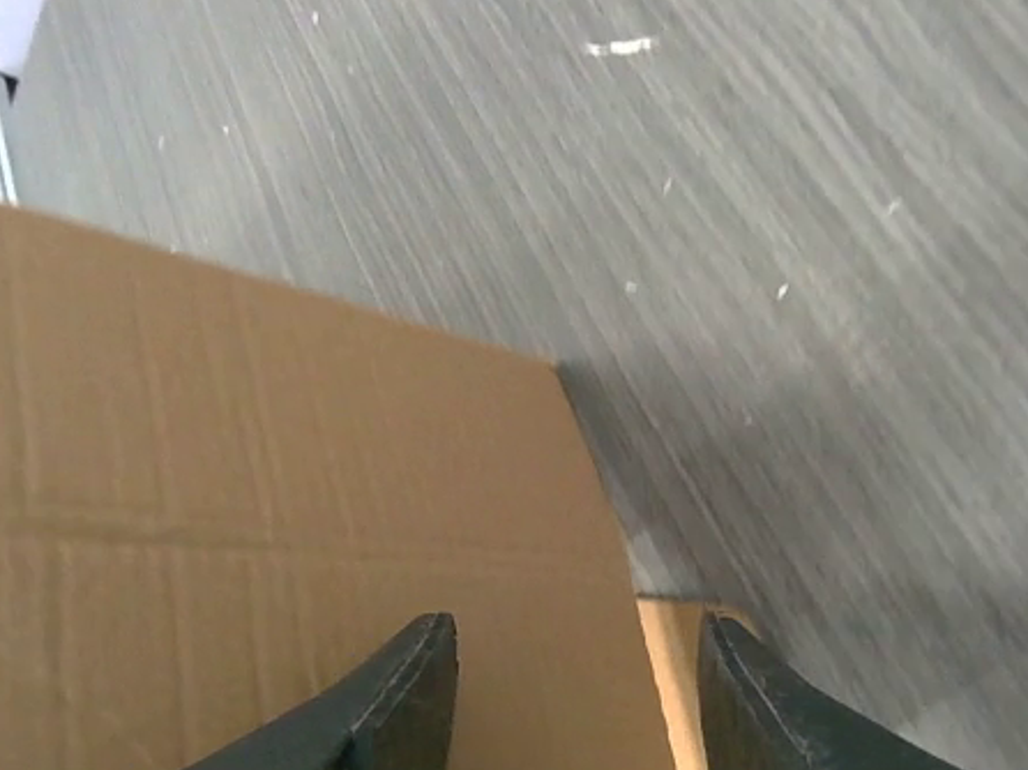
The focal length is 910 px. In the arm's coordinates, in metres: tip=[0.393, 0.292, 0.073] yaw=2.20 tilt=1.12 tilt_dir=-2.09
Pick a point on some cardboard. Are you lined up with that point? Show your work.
Cardboard: at (162, 485)
Going straight down, the gripper lands at: (750, 622)
Offset right in the picture ≈ -0.037 m
Offset up in the picture ≈ 0.022 m
Picture right, in the arm's axes = (cos(yaw), sin(yaw)) = (cos(2.20), sin(2.20)) = (-0.589, 0.808)
Picture up, in the arm's axes = (-sin(yaw), cos(yaw)) = (-0.808, -0.589)
Move = offset right × picture right + offset up × picture up = -0.037 × (-0.589, 0.808) + 0.022 × (-0.808, -0.589) = (0.004, -0.043) m
Goal = tip + move = (0.393, 0.292) + (0.004, -0.043) = (0.397, 0.249) m
Distance to move = √(0.004² + (-0.043)²) = 0.043 m
Lined up (within 0.02 m)? 0.043 ≥ 0.02, so no
